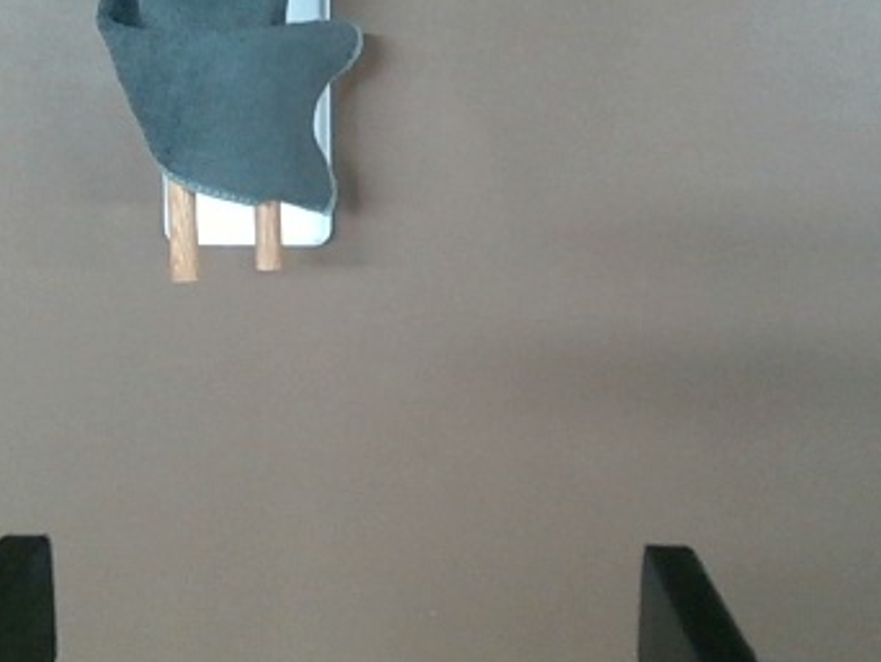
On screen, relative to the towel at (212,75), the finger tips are lower.
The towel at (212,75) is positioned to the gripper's left.
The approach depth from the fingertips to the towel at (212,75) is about 33.5 centimeters.
